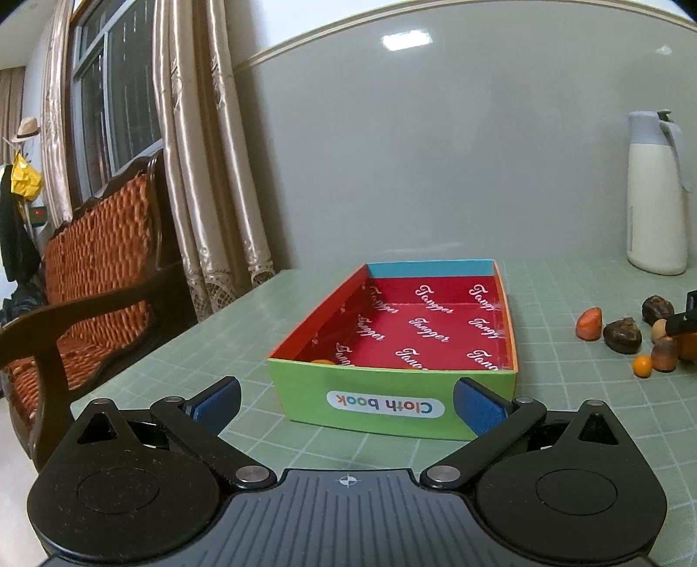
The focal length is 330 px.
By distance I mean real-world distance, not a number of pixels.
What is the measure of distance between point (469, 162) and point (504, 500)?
62.1 cm

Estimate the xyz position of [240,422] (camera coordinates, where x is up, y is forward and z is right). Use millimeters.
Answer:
(-102, 250, -90)

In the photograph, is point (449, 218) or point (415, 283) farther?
point (449, 218)

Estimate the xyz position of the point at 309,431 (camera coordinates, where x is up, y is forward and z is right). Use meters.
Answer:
(-0.098, 0.232, -0.028)

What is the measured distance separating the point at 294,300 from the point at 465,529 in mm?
494

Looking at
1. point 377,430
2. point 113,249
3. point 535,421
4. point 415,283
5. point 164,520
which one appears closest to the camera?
point 164,520

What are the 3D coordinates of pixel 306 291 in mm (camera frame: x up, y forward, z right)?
(16, 557, -71)

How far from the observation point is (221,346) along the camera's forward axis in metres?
0.399

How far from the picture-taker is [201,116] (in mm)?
614

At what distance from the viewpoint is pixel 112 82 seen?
1.006m

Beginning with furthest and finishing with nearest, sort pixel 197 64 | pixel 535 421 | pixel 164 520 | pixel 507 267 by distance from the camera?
pixel 197 64
pixel 507 267
pixel 535 421
pixel 164 520

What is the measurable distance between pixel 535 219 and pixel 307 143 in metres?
0.508

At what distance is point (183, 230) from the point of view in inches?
26.41

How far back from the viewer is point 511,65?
0.438 metres

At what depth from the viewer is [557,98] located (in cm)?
42.6

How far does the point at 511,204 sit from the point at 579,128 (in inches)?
8.56

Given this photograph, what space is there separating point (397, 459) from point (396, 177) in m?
0.560

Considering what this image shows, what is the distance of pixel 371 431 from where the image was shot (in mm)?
219

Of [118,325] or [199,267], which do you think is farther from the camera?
[118,325]

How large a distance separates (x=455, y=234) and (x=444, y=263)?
256 mm

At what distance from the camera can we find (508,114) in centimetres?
48.2

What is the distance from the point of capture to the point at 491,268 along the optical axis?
368 millimetres

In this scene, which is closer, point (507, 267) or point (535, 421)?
point (535, 421)
